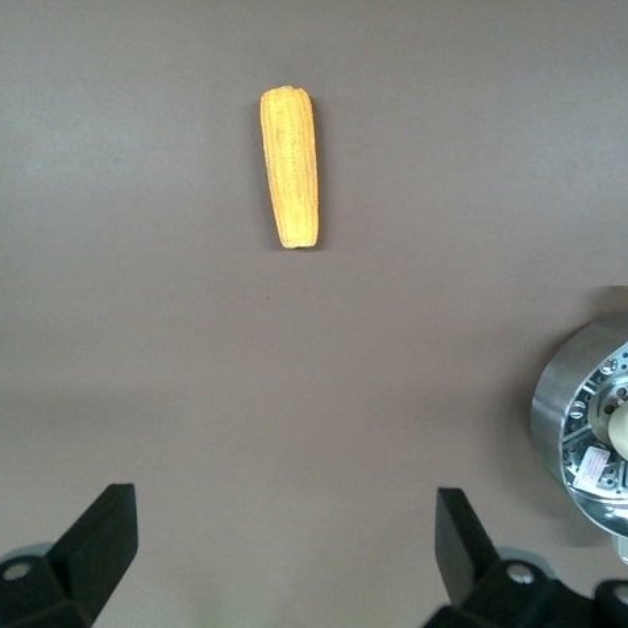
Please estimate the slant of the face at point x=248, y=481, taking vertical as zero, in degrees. 90°
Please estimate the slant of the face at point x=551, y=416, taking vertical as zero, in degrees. 2°
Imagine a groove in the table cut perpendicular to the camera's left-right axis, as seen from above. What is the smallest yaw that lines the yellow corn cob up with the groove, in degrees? 7°
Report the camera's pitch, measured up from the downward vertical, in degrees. 12°
